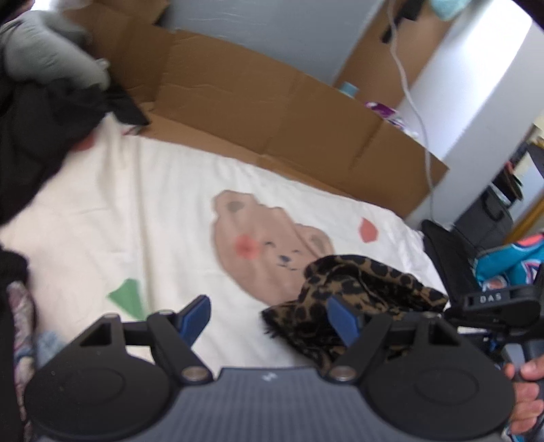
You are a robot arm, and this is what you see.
The Euclidean distance from pixel (154,188) to the bare sheet at (119,211) measures 2.5 inches.
The Euclidean distance from pixel (273,262) to pixel (94,89) measures 14.8 inches.
The Euclidean distance from pixel (337,209) to pixel (466,161) measures 16.2 inches.
The Euclidean distance from pixel (288,377) to pixel (369,181) measures 23.5 inches.
Of pixel (466,161) and the bare sheet at (119,211), the one sitting further away is pixel (466,161).
Pixel (288,377) and pixel (94,89) differ in depth, and the closer of them is pixel (288,377).
For pixel (273,262) versus pixel (337,209), closer to the camera is pixel (273,262).
Of pixel (154,188) and pixel (369,181), the shallower in depth is pixel (154,188).
